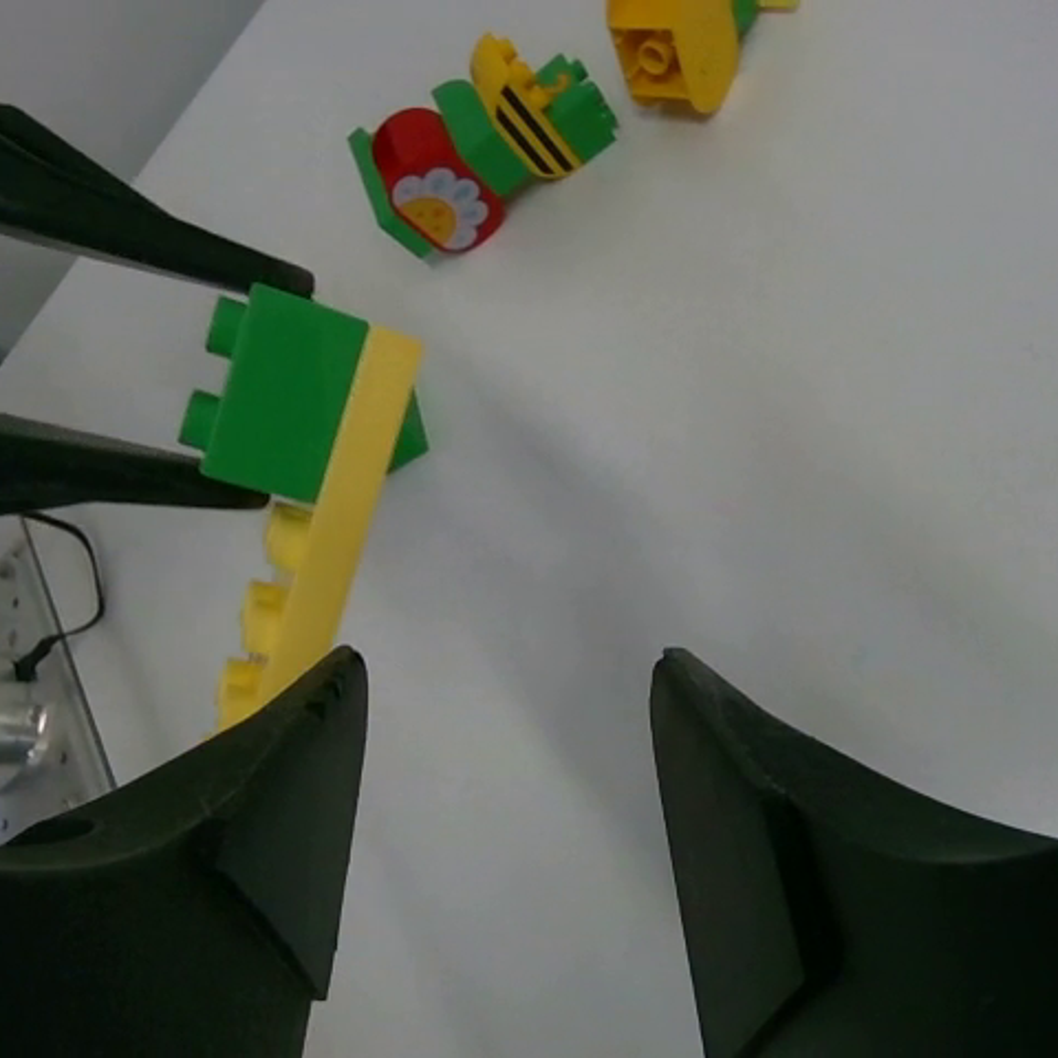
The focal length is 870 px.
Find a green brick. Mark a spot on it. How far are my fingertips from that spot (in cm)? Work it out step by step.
Where the fingertips would meet: at (508, 671), depth ≈ 14.9 cm
Green brick: at (267, 435), depth ≈ 14.1 cm
Forward = object depth - fingertip depth = 14.1 - 14.9 = -0.8 cm
Right of the fingertips ≈ -3.9 cm
Down from the fingertips ≈ -4.0 cm
Total distance = sqrt(forward^2 + right^2 + down^2) = sqrt((-0.8)^2 + (-3.9)^2 + (-4.0)^2) = 5.6 cm
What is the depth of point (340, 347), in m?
0.14
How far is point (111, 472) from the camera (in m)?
0.14
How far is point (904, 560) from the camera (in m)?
0.28
